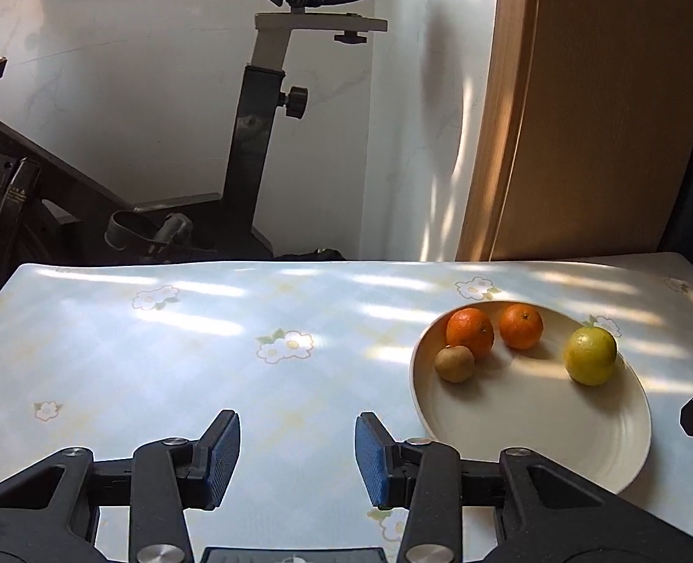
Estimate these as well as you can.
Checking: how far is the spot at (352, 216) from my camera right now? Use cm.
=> 114.9 centimeters
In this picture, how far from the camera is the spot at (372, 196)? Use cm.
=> 106.8 centimeters
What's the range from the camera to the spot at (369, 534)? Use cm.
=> 23.7 centimeters
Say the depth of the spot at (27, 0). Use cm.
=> 66.6 centimeters
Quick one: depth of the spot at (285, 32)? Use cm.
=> 62.2 centimeters
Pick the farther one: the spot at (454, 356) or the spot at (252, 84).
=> the spot at (252, 84)
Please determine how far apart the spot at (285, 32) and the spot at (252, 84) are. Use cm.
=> 9.9 centimeters
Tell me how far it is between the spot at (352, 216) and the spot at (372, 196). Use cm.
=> 10.0 centimeters
